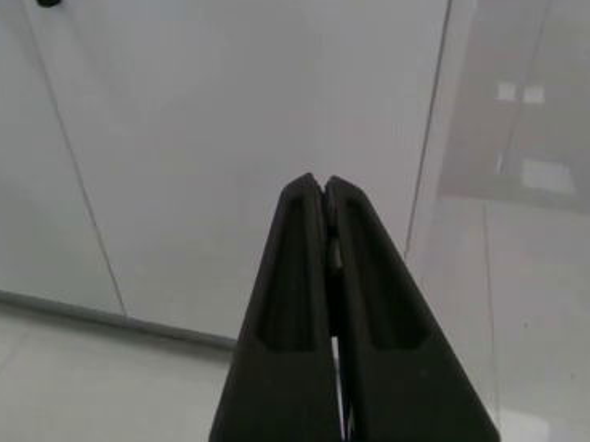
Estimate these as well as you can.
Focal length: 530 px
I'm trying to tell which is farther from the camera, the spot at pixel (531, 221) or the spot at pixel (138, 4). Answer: The spot at pixel (531, 221).
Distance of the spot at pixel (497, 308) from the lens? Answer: About 0.924 m.
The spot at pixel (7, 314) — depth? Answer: About 0.913 m.
